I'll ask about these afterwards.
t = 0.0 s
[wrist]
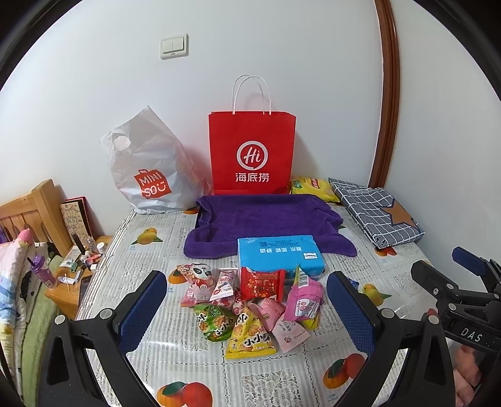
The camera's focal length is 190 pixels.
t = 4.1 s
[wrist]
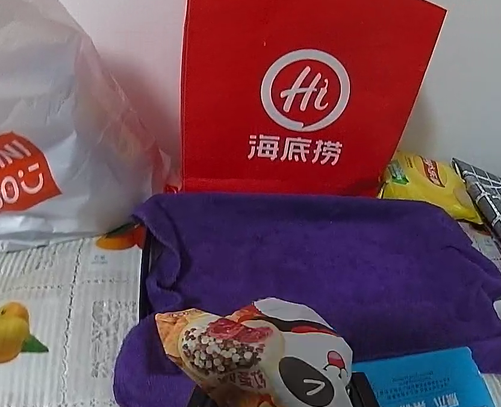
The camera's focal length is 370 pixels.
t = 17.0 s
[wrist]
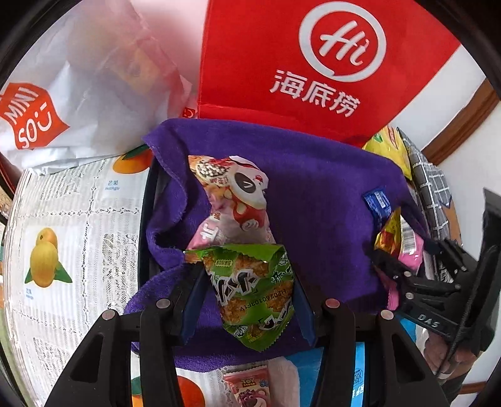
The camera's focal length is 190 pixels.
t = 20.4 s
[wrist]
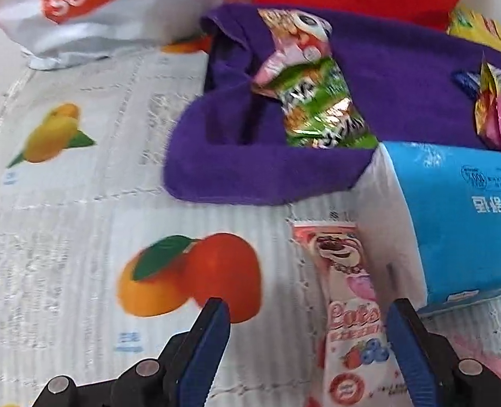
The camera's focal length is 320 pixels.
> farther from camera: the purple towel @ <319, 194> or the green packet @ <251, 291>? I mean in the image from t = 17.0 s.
the purple towel
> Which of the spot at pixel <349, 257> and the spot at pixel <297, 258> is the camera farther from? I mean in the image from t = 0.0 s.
the spot at pixel <349, 257>
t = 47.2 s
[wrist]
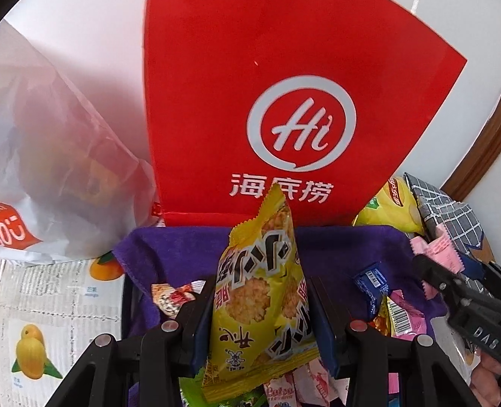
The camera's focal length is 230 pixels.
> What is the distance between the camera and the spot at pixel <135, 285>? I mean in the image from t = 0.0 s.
roughly 32.7 cm
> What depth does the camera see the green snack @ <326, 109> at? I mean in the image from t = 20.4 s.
roughly 18.9 cm
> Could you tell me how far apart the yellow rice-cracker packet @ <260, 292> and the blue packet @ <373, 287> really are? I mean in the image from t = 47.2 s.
roughly 21.7 cm
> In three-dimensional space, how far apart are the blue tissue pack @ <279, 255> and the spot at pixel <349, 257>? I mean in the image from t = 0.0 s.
roughly 20.0 cm
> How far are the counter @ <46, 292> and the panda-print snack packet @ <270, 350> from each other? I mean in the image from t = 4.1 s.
roughly 29.5 cm
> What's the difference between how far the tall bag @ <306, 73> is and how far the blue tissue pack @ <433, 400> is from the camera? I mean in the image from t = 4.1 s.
roughly 12.9 cm
